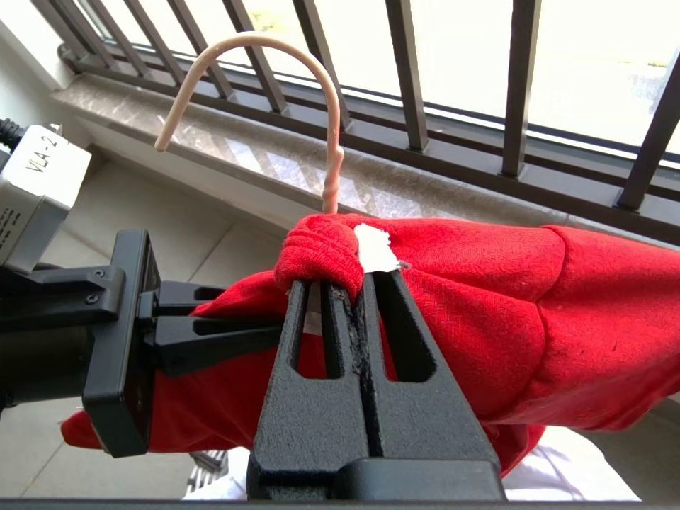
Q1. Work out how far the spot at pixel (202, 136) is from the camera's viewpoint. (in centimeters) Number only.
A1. 88

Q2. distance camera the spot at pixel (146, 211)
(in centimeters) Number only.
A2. 123

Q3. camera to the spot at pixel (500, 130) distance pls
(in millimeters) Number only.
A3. 643

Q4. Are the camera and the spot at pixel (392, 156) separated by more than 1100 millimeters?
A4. no

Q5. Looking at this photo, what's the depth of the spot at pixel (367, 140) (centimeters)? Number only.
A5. 67

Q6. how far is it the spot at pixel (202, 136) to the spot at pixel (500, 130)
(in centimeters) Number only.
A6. 54

